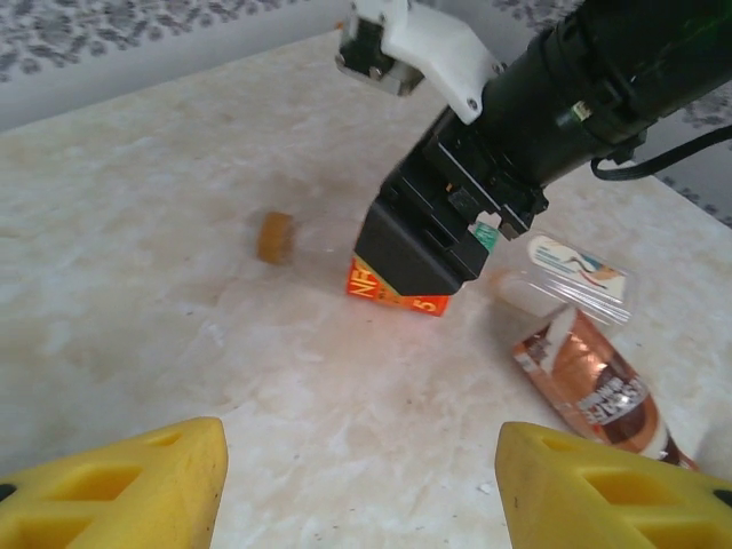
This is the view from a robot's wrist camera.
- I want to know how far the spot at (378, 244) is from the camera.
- 8.6 in
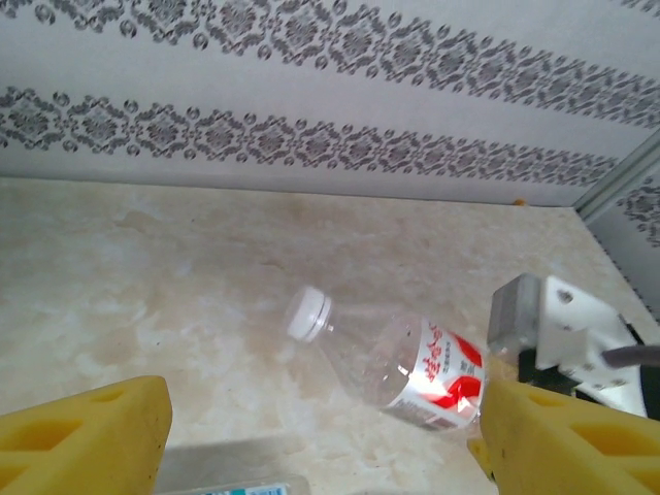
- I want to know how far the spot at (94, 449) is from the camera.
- 2.6 in
